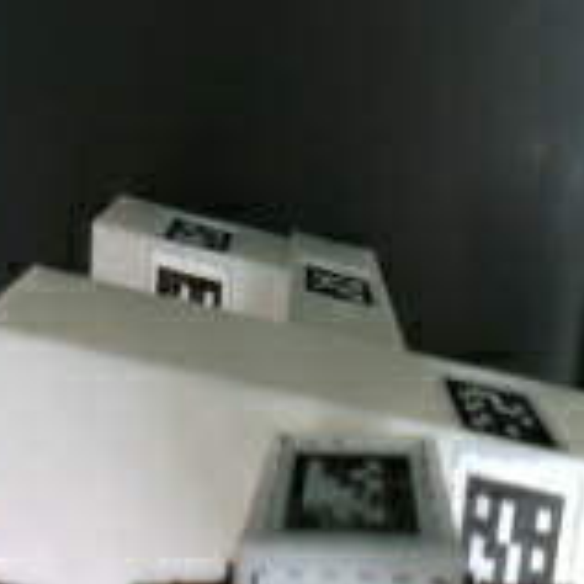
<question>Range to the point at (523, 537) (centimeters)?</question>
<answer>11 cm</answer>
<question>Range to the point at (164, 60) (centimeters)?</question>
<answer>20 cm</answer>
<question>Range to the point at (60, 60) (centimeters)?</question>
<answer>20 cm</answer>
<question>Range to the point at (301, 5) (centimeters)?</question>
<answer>20 cm</answer>
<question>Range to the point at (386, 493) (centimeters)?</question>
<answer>8 cm</answer>
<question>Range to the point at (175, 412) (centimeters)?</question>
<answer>11 cm</answer>
